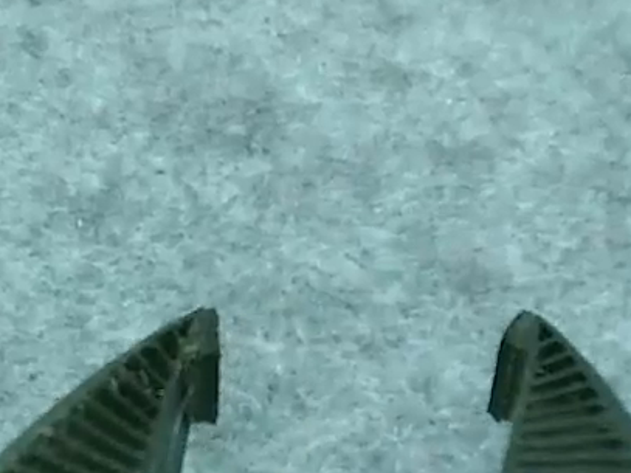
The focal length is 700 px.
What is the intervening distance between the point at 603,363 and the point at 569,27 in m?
0.069

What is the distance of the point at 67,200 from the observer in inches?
5.46

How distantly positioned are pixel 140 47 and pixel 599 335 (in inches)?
4.30

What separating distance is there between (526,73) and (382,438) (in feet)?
0.260

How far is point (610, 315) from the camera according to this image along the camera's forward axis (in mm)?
144

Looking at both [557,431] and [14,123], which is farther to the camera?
[14,123]

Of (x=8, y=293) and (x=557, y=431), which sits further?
(x=8, y=293)

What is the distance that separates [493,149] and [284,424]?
6.9cm

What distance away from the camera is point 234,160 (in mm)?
141

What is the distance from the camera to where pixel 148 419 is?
0.098 m

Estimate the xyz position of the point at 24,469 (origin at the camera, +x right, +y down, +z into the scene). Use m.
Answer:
(-0.036, 0.028, 0.086)

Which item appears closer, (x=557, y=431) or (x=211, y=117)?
(x=557, y=431)

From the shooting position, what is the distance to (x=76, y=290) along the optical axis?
0.451 feet

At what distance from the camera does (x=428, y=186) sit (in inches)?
5.65

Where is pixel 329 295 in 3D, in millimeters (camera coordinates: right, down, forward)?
(3, 12, 141)

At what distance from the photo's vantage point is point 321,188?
14.2 cm

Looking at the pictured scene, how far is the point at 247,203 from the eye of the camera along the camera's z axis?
141 mm

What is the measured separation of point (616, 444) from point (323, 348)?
59 millimetres

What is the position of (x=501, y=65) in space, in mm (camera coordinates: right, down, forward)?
(39, -35, 146)

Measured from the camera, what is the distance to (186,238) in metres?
0.140

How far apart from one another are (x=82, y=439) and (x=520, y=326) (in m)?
0.070
